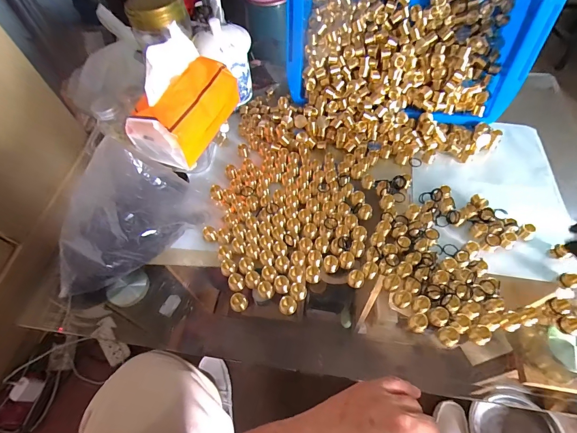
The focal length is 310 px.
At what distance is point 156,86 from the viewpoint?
380 mm

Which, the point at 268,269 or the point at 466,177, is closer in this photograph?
the point at 268,269

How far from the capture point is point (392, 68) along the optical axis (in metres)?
0.511

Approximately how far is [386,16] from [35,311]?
1.062m

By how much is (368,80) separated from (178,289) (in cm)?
73.8

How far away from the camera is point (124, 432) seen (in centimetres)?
30.0

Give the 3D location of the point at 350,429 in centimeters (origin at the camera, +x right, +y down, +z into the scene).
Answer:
(4.9, 16.9, 24.3)

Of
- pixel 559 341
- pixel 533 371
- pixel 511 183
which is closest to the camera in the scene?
pixel 559 341

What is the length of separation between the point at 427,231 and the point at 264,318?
56.5 centimetres

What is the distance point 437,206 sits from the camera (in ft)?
1.442

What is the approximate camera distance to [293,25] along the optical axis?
48.1 cm

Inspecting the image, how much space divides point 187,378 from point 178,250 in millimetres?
166

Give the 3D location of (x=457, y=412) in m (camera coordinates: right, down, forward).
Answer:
(0.375, 0.436, 0.681)

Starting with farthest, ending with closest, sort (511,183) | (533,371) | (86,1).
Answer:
(86,1) > (533,371) > (511,183)

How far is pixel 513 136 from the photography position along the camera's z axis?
520 mm

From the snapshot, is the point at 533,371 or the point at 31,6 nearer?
the point at 533,371

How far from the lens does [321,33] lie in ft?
1.688

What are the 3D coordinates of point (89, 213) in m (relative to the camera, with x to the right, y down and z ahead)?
(-0.219, -0.003, 0.341)

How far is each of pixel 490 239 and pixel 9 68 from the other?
0.965m

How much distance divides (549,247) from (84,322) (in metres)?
1.043

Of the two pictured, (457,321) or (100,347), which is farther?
(100,347)

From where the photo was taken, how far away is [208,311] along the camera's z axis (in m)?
0.827

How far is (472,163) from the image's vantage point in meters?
0.490
